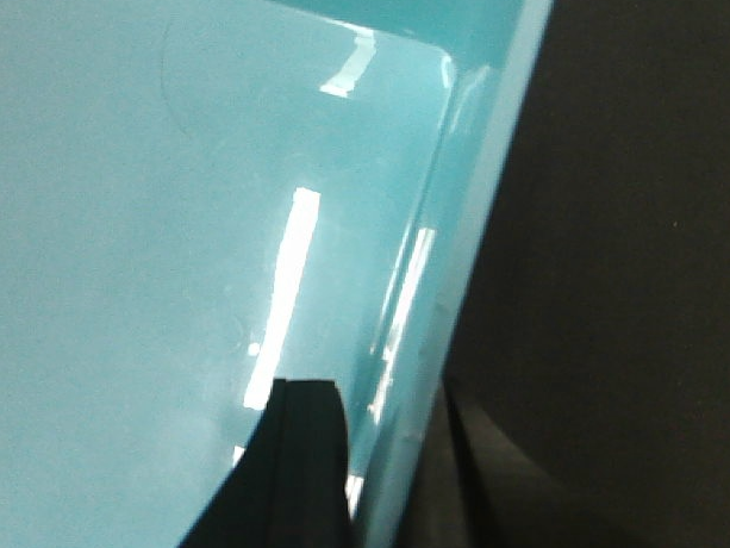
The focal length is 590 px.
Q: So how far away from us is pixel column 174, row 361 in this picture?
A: Looks like 184 millimeters.
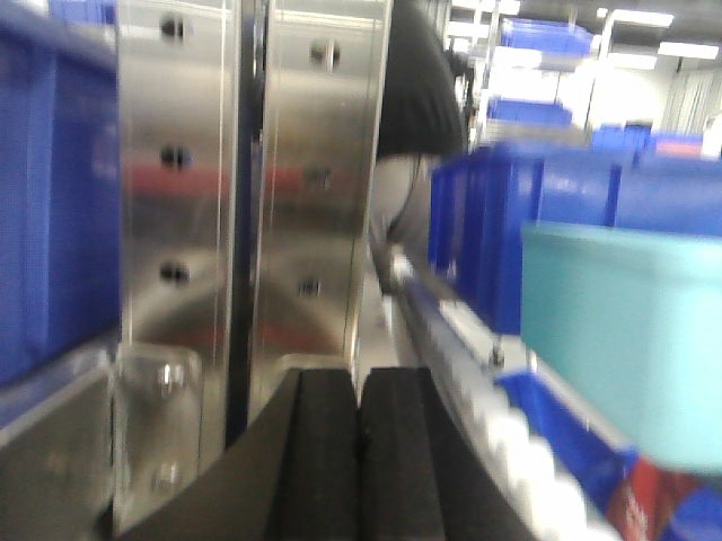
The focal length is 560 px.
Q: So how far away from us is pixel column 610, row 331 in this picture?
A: Looks like 297 millimeters.
